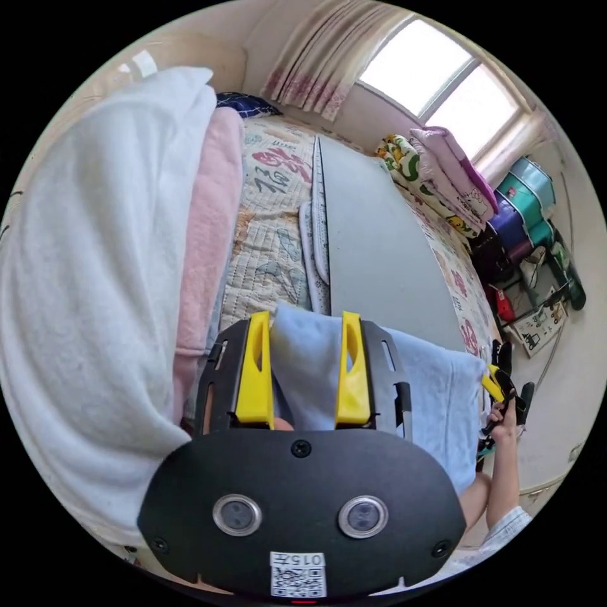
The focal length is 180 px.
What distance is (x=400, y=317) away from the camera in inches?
12.91

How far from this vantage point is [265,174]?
40.0 cm

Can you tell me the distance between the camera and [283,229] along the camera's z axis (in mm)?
343

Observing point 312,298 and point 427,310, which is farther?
point 427,310

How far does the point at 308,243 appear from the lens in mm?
345

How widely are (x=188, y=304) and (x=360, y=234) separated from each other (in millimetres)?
409

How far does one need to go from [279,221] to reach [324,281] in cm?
16.8

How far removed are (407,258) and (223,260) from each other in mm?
493

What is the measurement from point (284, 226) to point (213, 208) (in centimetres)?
25.0

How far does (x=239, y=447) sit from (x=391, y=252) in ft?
1.65

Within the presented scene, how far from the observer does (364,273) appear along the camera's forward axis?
340mm

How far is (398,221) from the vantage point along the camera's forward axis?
570 mm

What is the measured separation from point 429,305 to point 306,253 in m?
0.34

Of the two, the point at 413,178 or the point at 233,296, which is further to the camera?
the point at 413,178

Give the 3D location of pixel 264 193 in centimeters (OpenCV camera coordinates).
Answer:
(-9.8, -28.5, 37.8)

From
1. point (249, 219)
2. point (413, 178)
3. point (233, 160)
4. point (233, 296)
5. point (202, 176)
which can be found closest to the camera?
point (202, 176)

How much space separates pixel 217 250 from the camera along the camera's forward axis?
12.9 centimetres

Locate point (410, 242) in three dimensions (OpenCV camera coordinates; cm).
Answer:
(36.4, -23.1, 52.5)

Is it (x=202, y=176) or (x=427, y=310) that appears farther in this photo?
(x=427, y=310)

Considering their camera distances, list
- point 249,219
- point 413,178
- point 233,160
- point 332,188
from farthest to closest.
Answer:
point 413,178 → point 332,188 → point 249,219 → point 233,160

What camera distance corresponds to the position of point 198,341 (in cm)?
11.9

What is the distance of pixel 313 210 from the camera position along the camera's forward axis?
38.9cm

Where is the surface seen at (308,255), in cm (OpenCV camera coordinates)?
(0.7, -10.3, 33.1)
